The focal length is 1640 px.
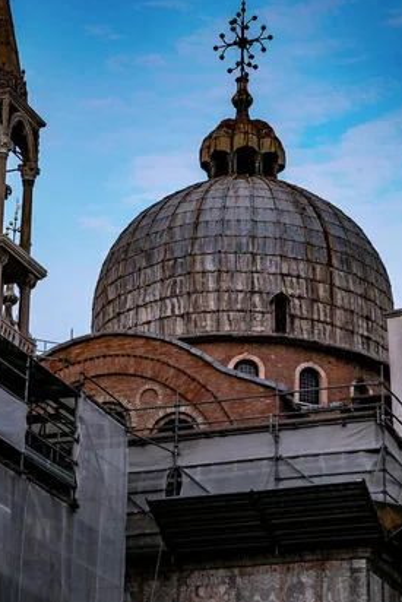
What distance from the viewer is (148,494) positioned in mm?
30086

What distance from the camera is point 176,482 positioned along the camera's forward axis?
29.9 meters

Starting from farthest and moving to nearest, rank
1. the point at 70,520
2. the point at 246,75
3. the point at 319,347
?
the point at 246,75 > the point at 319,347 > the point at 70,520

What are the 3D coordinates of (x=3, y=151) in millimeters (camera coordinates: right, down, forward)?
(-4041, -3068, 33515)

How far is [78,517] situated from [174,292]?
1862 cm

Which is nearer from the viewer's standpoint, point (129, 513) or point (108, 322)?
point (129, 513)

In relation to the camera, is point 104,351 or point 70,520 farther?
point 104,351

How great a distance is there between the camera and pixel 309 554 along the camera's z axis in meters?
27.1

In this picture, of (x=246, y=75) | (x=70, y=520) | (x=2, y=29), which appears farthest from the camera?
(x=246, y=75)

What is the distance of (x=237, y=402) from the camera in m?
35.8

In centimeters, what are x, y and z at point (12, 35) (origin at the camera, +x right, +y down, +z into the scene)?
(-417, -587, 3622)

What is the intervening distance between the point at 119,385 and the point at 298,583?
1154cm

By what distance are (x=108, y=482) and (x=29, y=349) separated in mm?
6026

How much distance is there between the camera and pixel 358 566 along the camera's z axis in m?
26.7

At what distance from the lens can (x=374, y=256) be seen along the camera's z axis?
4633 centimetres

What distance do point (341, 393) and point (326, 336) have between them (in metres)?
2.32

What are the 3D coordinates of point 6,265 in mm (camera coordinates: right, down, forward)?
(-3925, -723, 33060)

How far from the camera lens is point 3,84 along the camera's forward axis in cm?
3454

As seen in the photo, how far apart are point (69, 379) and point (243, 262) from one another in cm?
736

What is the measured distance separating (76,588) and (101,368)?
13.3m

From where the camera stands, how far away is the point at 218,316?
43003mm

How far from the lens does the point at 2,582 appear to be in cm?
2273

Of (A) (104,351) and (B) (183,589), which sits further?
(A) (104,351)
